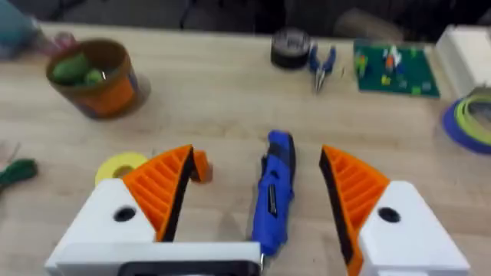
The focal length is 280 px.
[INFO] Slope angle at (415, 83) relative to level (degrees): 1
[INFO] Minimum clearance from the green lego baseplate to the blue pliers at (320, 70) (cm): 4.3
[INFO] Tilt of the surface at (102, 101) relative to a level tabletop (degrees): 81
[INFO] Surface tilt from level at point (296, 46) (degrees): 5
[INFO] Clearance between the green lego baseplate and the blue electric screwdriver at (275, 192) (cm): 21.9
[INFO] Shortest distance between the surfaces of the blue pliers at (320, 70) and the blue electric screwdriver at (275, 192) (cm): 15.3
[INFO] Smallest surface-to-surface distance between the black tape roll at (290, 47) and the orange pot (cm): 27.8
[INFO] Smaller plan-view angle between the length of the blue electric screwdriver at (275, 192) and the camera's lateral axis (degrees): 81
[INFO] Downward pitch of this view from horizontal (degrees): 56
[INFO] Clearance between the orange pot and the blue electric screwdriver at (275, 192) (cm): 26.7
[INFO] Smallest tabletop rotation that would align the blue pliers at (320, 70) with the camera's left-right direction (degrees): 81
